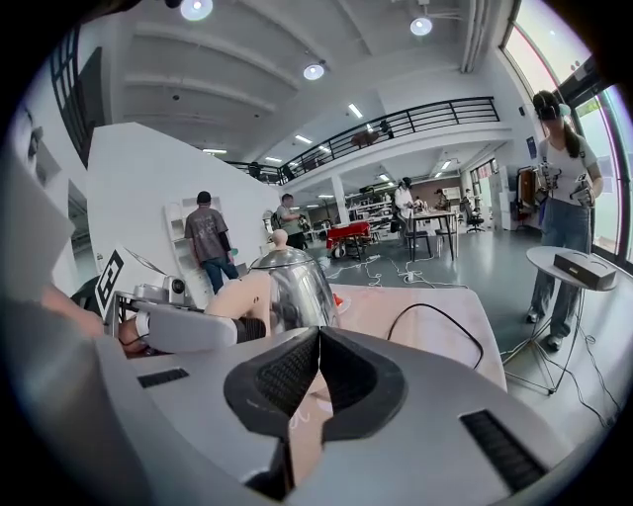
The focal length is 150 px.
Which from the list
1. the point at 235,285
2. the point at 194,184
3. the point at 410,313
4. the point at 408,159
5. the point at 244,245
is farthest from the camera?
the point at 408,159

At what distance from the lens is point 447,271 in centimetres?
165.3

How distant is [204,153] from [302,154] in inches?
142.12

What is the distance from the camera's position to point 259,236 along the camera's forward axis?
324.2 cm

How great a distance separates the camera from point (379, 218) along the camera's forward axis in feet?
13.77

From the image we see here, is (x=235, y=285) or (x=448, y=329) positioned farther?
(x=448, y=329)

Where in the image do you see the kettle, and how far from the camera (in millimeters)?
(288,282), 173 millimeters

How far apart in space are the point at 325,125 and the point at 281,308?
6264mm

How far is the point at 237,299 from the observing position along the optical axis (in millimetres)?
122

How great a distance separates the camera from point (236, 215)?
9.143 ft

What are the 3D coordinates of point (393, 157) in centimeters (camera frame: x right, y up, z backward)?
(207.0, 264.2, -348.7)

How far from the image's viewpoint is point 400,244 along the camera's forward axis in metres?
3.45

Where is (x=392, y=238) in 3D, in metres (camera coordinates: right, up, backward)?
(2.239, 0.425, -4.266)

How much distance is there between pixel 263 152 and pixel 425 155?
5862 millimetres

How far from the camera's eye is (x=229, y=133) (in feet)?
14.59

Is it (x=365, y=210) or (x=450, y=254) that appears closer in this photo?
(x=450, y=254)

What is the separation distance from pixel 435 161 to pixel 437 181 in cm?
102.3

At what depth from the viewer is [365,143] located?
3867 millimetres
